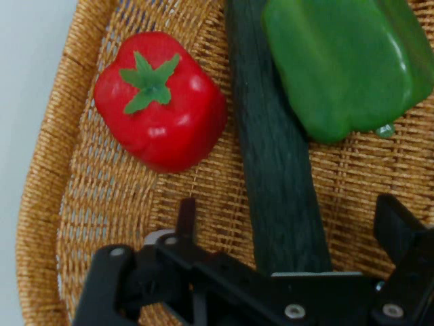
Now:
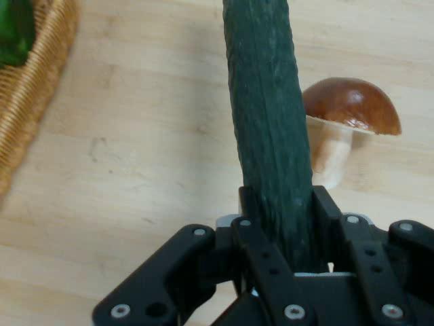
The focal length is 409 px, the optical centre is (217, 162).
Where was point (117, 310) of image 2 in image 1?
on the gripper
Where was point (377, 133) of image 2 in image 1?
out of view
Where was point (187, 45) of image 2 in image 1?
out of view
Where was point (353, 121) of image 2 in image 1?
out of view
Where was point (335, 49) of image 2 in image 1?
out of view
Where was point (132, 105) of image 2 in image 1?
out of view
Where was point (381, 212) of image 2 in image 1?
out of view
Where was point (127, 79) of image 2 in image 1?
out of view
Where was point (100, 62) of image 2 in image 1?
out of view
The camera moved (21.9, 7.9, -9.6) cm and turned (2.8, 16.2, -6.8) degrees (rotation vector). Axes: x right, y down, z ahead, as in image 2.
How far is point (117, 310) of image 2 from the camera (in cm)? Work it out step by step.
Match in image 1: it moves with the camera, so can't triangulate
Estimated depth ≈ 10.3 cm
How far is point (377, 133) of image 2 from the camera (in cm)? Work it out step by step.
Match in image 1: out of view, so can't triangulate
Estimated depth ≈ 28.9 cm
